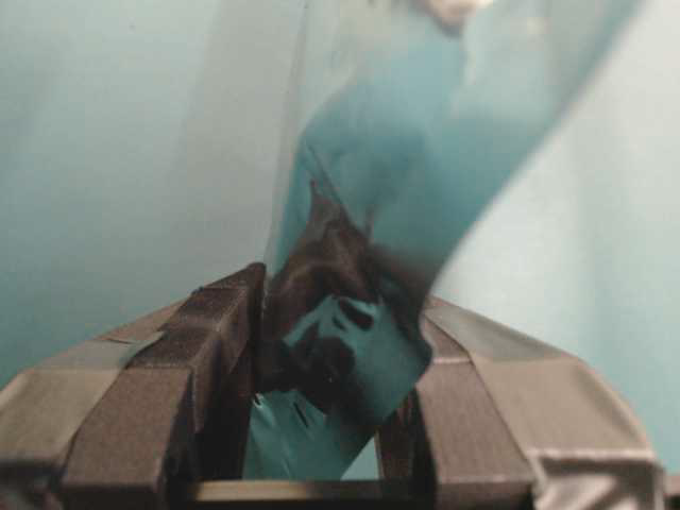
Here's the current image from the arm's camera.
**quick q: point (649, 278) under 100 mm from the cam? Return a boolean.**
false

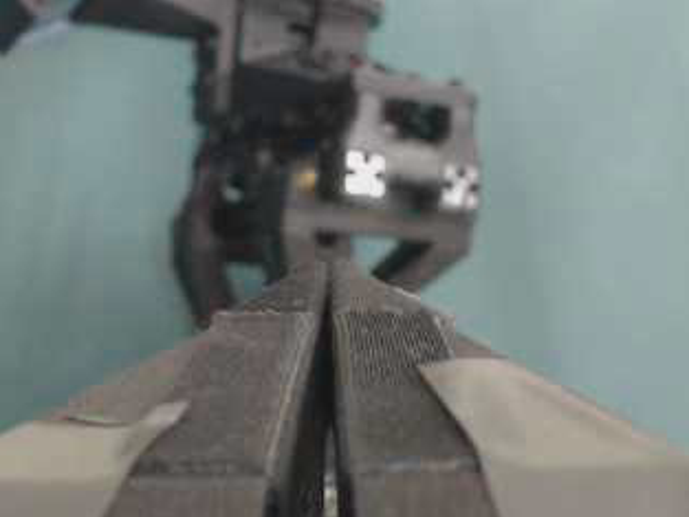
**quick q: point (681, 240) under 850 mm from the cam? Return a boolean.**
true

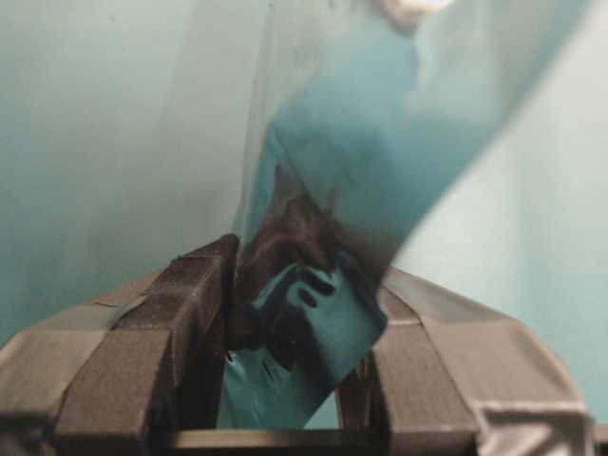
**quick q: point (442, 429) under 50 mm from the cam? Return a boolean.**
false

